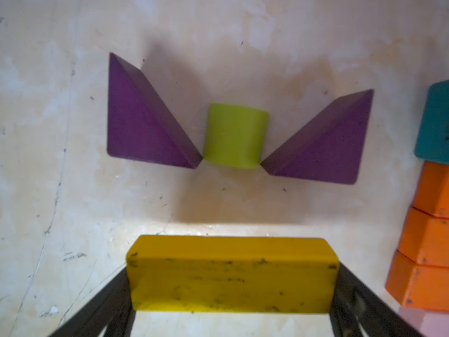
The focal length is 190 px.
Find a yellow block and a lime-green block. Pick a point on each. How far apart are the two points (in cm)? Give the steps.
Yellow block: pixel (187, 273), depth: about 8.2 cm
Lime-green block: pixel (236, 130), depth: about 10.1 cm
Offset in the image plane: about 6.5 cm
Depth offset = 10.1 - 8.2 = 1.9 cm
Straight-line distance = sqrt(offset in the image plane^2 + depth offset^2) = sqrt(6.5^2 + 1.9^2) = 6.8 cm
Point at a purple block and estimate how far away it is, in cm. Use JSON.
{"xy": [148, 137], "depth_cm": 9.0}
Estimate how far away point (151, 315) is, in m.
0.136
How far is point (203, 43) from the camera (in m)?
0.109
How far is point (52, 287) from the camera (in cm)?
13.1
